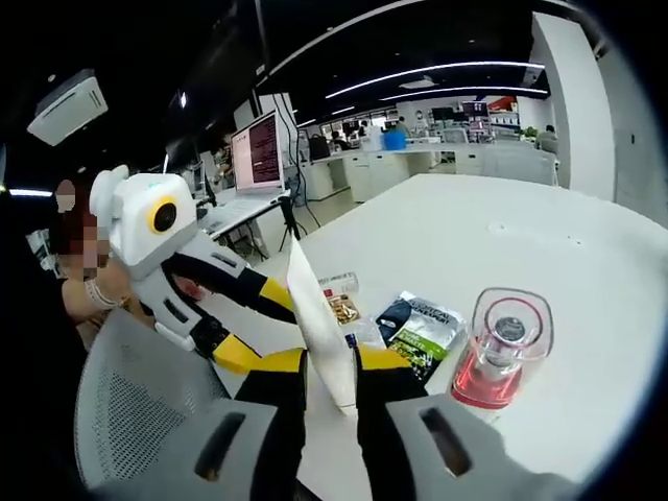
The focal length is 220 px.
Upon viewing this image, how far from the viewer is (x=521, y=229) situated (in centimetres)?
37.8

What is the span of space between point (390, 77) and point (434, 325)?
5323 millimetres

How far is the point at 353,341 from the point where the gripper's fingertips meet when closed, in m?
0.149

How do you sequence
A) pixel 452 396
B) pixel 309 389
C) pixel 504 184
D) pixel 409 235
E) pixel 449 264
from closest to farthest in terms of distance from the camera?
pixel 452 396 < pixel 309 389 < pixel 449 264 < pixel 409 235 < pixel 504 184

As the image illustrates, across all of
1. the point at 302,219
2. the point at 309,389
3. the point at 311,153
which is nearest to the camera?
the point at 309,389

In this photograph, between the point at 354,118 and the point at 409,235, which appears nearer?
the point at 409,235

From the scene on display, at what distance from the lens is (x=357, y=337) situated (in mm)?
267

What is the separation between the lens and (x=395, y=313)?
0.952 ft

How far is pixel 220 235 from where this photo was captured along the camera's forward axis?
454mm

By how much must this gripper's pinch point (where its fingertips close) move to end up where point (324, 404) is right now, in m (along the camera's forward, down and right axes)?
(0.068, 0.112, -0.020)

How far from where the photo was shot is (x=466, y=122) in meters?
3.432

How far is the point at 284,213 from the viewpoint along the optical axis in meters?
0.763

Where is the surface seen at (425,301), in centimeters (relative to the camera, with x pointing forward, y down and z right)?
(29.5, 7.5, 13.6)

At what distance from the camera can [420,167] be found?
2885 millimetres

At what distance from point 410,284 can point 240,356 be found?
290mm

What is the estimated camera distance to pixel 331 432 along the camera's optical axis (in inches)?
6.41

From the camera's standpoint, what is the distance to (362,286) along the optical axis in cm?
36.9

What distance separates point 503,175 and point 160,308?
1.292 m

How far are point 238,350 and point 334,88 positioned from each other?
17.990 ft

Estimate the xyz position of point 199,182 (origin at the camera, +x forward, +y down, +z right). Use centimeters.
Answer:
(123.7, -45.5, -88.8)

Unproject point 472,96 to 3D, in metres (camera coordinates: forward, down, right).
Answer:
(3.529, -3.709, 3.386)

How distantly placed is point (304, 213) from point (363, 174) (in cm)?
109.3

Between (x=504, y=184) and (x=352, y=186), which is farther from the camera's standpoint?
(x=352, y=186)

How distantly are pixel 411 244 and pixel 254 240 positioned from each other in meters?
1.870

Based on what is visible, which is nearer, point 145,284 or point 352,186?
point 145,284

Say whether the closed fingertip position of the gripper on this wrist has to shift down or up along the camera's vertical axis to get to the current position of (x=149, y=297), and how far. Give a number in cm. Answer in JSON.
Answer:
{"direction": "up", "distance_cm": 2.3}

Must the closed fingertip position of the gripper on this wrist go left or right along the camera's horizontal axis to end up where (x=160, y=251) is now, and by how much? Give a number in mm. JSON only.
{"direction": "left", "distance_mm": 127}
